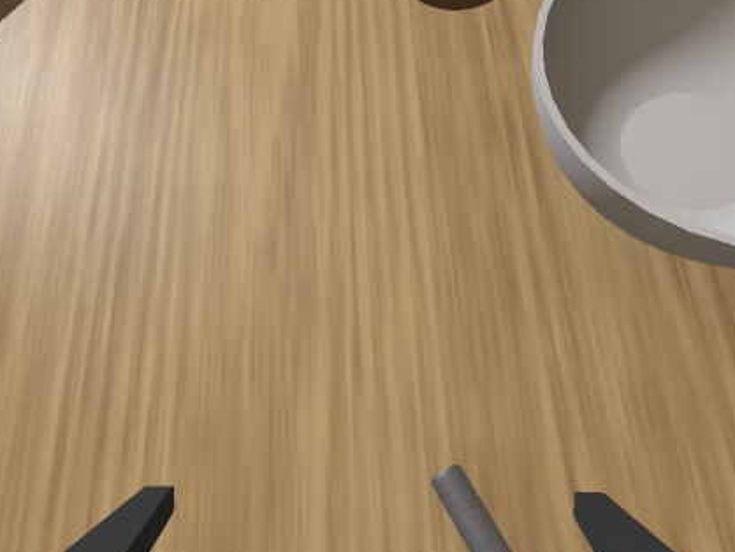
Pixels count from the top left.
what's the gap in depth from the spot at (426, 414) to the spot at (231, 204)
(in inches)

around 1.6 inches

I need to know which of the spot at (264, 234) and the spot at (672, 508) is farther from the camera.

the spot at (264, 234)

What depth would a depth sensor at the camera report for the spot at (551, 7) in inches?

around 8.0 inches

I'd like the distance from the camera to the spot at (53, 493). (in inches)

around 8.6 inches

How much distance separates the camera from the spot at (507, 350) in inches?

around 8.6 inches

